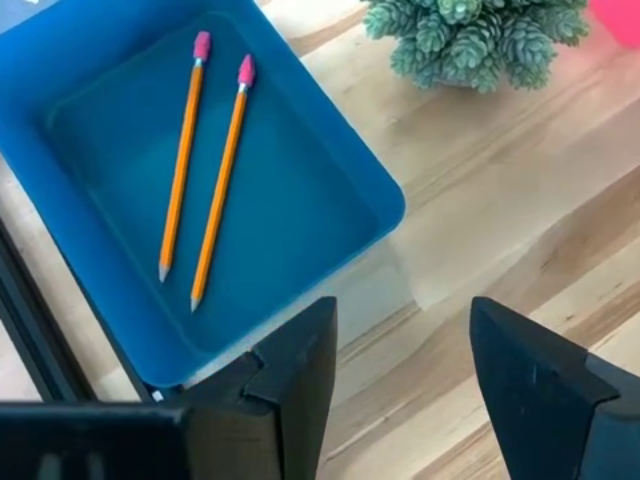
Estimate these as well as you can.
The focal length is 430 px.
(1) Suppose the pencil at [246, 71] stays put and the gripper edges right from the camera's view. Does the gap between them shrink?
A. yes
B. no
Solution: B
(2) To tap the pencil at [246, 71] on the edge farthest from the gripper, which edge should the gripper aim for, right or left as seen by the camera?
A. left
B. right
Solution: A
